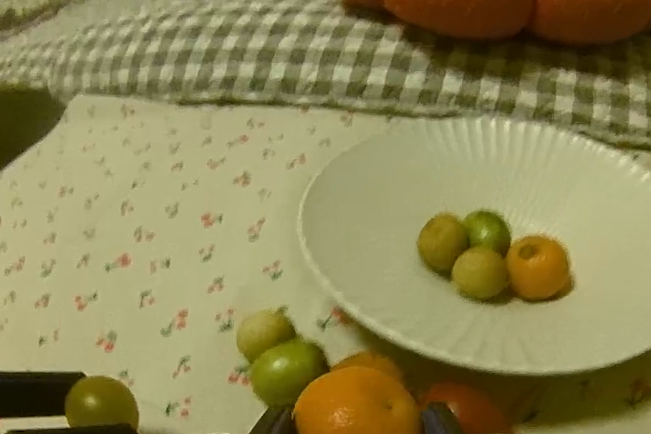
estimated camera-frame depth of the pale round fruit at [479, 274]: 253 millimeters.
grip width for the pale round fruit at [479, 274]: 27 millimeters.
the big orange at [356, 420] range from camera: 127 millimeters.
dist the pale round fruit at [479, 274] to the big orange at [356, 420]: 144 millimeters.
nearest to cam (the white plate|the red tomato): The red tomato.
